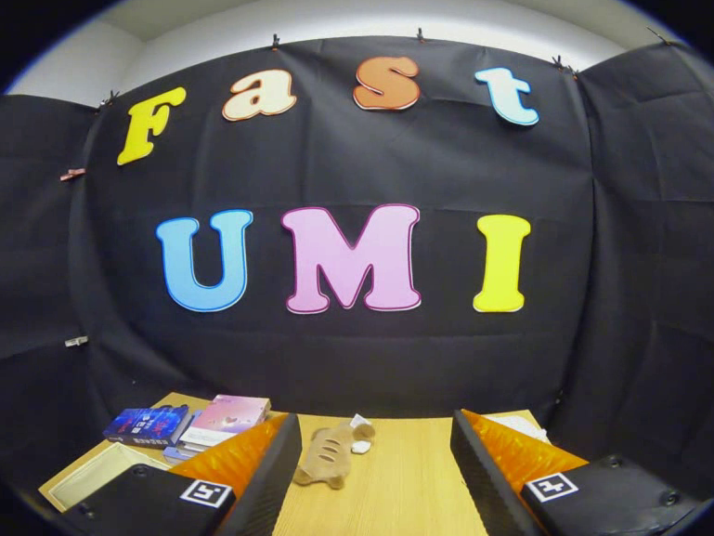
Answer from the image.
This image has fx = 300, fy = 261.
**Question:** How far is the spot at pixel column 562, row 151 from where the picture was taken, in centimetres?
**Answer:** 73.3 centimetres

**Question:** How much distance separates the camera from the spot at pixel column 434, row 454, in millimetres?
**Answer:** 546 millimetres

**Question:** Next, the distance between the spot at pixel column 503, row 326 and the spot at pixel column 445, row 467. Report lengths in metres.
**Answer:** 0.484 metres

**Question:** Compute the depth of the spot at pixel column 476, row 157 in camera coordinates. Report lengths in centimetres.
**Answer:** 75.7 centimetres

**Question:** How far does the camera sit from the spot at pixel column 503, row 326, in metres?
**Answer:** 0.792 metres

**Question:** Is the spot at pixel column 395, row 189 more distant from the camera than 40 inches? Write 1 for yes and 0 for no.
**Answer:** 0

